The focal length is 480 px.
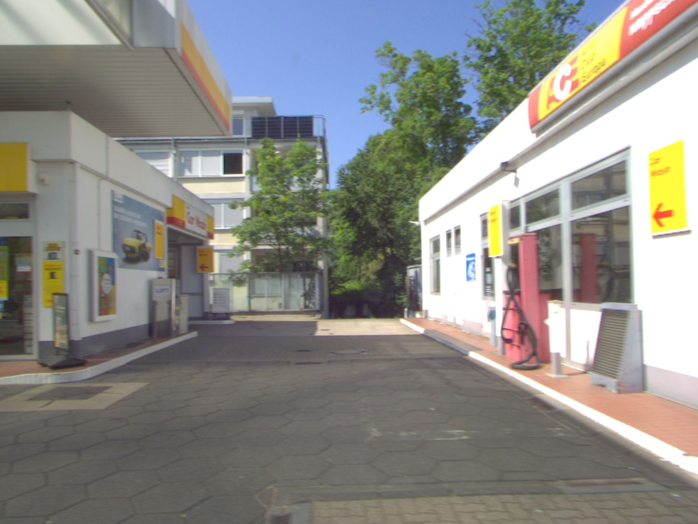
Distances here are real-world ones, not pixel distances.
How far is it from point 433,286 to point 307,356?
9.07 meters

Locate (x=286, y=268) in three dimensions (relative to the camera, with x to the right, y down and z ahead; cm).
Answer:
(-324, 31, 2493)

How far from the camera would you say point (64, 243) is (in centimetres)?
850

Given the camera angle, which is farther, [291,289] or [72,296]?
[291,289]

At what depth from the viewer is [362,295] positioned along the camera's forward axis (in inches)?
1538

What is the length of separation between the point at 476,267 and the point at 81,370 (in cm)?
886

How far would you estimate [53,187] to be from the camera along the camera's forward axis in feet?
27.9

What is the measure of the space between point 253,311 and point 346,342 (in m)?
12.0

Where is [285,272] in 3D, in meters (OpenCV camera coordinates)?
(-3.10, 0.50, 23.75)

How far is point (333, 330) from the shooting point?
1635 cm

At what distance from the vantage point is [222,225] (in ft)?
88.1

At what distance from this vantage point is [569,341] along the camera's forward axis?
24.9ft

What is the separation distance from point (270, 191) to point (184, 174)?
665 cm

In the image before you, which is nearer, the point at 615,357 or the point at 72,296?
the point at 615,357

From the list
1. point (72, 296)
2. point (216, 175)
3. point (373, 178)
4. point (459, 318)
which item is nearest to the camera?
point (72, 296)

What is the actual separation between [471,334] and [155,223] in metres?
8.72

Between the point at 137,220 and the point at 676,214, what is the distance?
1070 centimetres

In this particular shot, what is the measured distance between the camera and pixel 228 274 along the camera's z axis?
23.7 meters

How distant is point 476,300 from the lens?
39.9ft

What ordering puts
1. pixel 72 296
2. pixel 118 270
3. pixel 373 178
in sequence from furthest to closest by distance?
pixel 373 178, pixel 118 270, pixel 72 296

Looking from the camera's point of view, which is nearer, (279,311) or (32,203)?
(32,203)

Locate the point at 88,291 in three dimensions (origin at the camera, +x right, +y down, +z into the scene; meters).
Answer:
(-4.98, 0.55, 9.16)

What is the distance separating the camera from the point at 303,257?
24175 millimetres
